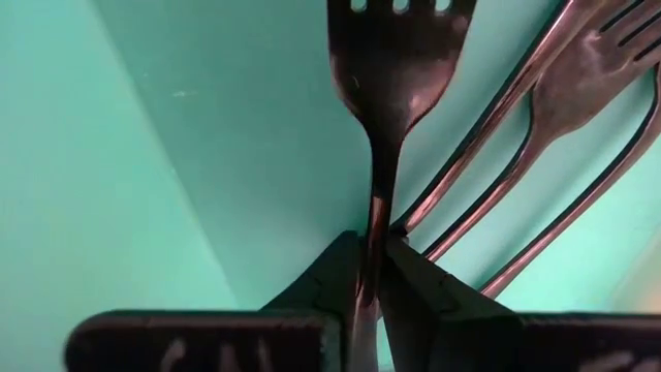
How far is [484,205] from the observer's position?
0.10 meters

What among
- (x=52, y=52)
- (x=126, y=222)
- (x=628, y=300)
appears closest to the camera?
(x=52, y=52)

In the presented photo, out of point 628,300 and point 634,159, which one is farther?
point 628,300

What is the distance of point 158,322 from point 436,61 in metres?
0.07

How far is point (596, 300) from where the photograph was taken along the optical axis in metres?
0.14

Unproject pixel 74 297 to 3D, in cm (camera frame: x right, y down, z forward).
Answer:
(-8.3, 3.5, 10.6)

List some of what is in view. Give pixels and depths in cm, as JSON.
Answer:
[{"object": "black fork", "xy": [398, 62], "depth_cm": 6.8}]

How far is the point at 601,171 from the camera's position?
0.319 ft

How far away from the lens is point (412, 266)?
78mm

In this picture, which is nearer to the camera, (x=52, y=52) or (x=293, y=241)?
(x=52, y=52)

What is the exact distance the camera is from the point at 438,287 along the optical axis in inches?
2.65

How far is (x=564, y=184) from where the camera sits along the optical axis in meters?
0.10

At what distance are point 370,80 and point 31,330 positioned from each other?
138 millimetres

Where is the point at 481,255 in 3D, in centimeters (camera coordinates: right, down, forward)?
(5.1, 2.3, 11.5)

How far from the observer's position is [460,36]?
66 millimetres

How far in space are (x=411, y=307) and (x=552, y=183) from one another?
0.198 feet

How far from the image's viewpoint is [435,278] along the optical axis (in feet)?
0.23

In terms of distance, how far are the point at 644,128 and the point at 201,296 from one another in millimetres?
139
